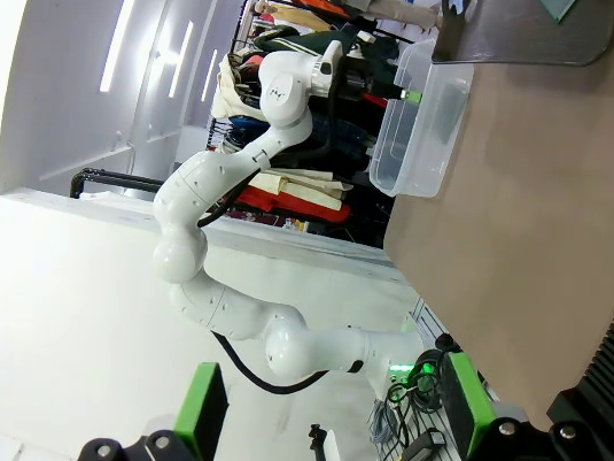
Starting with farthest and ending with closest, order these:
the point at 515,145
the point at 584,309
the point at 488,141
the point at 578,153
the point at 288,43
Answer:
the point at 288,43
the point at 488,141
the point at 515,145
the point at 578,153
the point at 584,309

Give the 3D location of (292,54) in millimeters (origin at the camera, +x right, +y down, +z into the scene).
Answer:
(-34, -373, 828)

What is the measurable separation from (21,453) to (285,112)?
9.639 ft

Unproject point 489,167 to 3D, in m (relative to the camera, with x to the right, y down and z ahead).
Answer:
(0.302, -0.108, 0.639)

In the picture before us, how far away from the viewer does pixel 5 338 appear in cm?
195.6

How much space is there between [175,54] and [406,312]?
13.072ft

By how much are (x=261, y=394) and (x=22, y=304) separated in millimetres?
1461

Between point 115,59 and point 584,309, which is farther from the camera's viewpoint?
point 115,59

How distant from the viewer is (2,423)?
2124 millimetres

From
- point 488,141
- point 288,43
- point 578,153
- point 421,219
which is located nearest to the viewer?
point 578,153

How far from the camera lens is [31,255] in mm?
1846

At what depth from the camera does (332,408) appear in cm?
227.0

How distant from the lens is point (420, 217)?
0.880 metres

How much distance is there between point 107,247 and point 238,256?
2.167ft

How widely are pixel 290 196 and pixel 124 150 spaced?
2442mm

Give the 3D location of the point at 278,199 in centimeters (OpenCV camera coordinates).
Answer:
(-14.6, -15.7, 209.6)

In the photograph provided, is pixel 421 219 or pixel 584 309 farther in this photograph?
pixel 421 219

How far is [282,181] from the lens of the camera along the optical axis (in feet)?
6.343

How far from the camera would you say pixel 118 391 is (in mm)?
2115

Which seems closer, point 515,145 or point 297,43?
point 515,145

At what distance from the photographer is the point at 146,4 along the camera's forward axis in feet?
10.182

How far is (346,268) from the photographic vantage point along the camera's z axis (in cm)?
202.9

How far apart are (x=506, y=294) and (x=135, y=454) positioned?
0.542 meters
